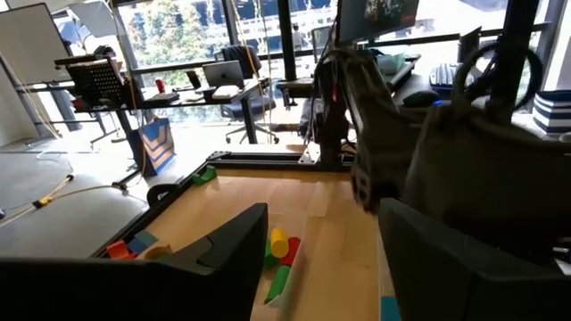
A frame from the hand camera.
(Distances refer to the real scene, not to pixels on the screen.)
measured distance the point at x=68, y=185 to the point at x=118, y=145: 0.9 meters
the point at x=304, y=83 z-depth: 1.1 meters
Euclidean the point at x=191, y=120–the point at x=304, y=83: 3.0 meters
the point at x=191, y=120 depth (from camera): 3.8 meters
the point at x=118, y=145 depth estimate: 3.9 meters
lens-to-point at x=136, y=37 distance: 3.5 meters
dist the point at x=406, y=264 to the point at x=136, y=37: 4.2 meters
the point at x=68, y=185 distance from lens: 3.1 meters
